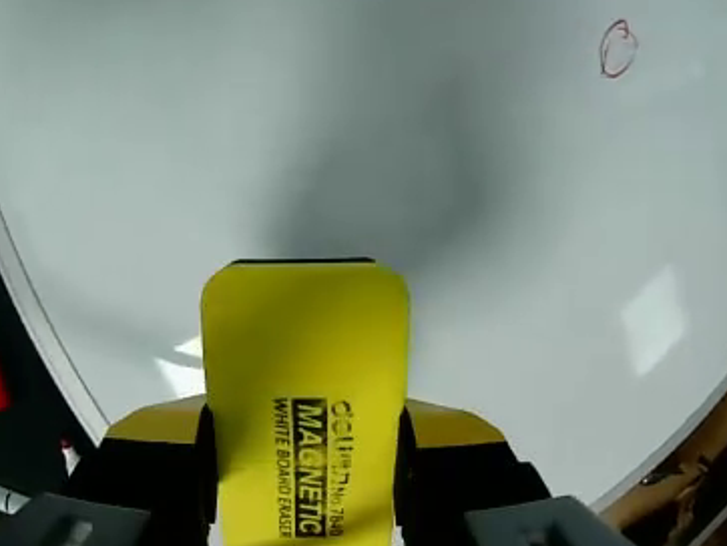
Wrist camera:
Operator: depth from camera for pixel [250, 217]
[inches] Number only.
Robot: 7.0
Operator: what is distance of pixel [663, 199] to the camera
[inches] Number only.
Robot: 8.1
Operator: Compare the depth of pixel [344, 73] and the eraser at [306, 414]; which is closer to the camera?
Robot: eraser at [306, 414]
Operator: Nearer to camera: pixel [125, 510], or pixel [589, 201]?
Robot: pixel [125, 510]
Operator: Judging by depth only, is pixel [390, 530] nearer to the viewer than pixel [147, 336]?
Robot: Yes
